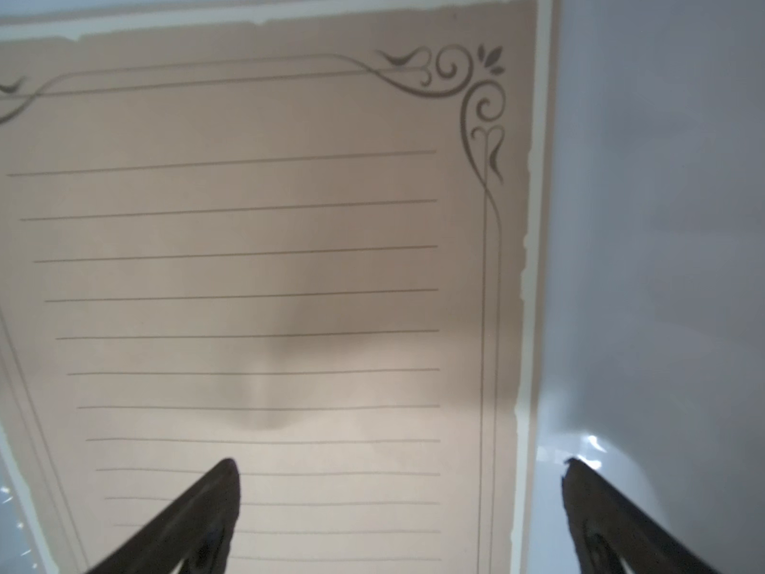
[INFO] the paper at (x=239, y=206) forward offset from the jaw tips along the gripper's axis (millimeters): 31
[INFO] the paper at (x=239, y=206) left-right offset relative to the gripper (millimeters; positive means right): -47
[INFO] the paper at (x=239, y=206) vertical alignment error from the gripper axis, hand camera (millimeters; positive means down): -66
